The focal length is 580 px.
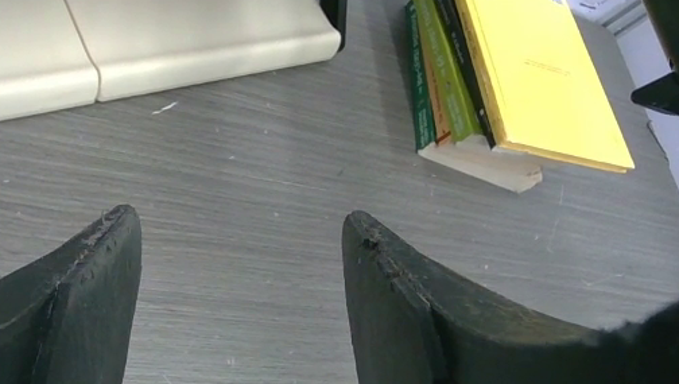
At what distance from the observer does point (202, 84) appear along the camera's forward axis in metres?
0.444

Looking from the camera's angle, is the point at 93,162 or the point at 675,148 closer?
the point at 93,162

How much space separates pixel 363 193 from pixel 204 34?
183mm

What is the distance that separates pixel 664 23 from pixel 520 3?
1.146 ft

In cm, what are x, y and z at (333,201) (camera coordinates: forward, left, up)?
(47.1, 0.7, -0.7)

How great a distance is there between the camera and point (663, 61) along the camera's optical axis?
34.03 inches

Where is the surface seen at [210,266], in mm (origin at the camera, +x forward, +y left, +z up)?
(387, 87, -50)

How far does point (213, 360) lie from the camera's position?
0.362 metres

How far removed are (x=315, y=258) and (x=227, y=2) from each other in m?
0.216

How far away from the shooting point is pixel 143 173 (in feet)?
1.260

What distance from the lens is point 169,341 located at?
0.350 meters

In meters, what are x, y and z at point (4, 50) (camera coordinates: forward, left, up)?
(0.334, 0.211, 0.089)

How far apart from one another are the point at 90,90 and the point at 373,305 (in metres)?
0.318

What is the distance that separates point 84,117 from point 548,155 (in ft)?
1.188

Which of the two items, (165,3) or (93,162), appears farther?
(165,3)

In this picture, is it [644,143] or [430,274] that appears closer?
[430,274]

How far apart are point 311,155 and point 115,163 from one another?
164 millimetres

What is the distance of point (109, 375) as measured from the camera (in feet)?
0.376

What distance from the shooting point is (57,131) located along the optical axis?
0.360m

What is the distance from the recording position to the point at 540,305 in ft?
1.837

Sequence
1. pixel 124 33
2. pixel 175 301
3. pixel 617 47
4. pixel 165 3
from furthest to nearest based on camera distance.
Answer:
pixel 617 47, pixel 165 3, pixel 124 33, pixel 175 301

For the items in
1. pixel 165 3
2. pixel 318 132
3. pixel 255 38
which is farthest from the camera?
pixel 318 132

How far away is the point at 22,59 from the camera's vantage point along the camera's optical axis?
1.110 ft
